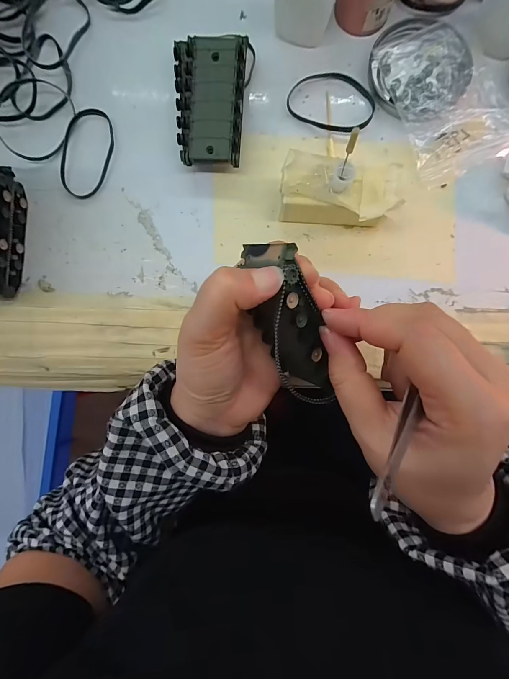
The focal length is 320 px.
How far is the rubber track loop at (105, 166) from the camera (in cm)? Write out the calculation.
Edges: (98, 109), (75, 199)
Actual size ≈ 7.5 cm
Size in pixels = √((98 − 75)² + (199 − 109)²) = 93 px
Distance from the camera = focal length × actual size / size in pixels = 320 × 7.5 / 93 = 25.8 cm
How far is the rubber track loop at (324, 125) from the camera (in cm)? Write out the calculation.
Edges: (285, 102), (375, 102)
Actual size ≈ 7.3 cm
Size in pixels = 375 − 285 = 90 px
Distance from the camera = focal length × actual size / size in pixels = 320 × 7.3 / 90 = 26.0 cm
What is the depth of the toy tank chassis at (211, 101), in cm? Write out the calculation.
Edges: (210, 36), (210, 163)
Actual size ≈ 9.8 cm
Size in pixels = 163 − 36 = 127 px
Distance from the camera = focal length × actual size / size in pixels = 320 × 9.8 / 127 = 24.7 cm
